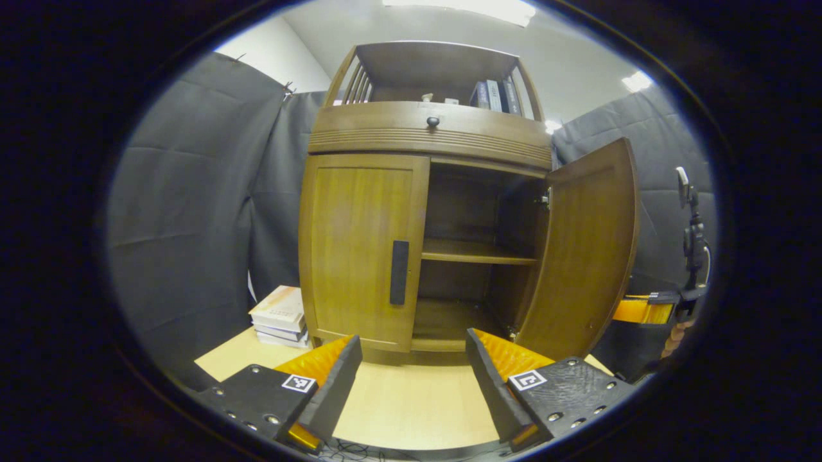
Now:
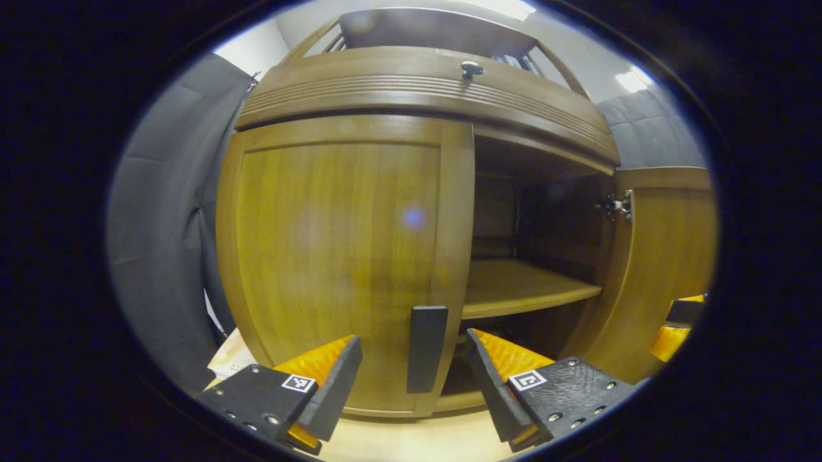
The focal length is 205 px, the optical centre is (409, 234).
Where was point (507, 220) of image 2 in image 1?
[490, 214]
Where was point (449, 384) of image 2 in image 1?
[429, 332]
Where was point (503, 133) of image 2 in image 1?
[449, 160]
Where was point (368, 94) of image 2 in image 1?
[378, 142]
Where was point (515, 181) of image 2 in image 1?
[497, 185]
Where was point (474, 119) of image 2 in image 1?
[434, 154]
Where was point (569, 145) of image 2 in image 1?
[499, 161]
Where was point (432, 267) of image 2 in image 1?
[406, 228]
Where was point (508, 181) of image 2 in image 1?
[492, 185]
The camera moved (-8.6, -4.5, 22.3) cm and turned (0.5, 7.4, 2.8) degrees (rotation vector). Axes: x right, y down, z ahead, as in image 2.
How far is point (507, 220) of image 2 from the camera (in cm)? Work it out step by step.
Same point in image 1: (490, 214)
Lens distortion: too large to triangulate
Estimated depth: about 58.1 cm
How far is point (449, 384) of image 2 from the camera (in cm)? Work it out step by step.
Same point in image 1: (429, 332)
Lens distortion: too large to triangulate
Estimated depth: about 34.3 cm
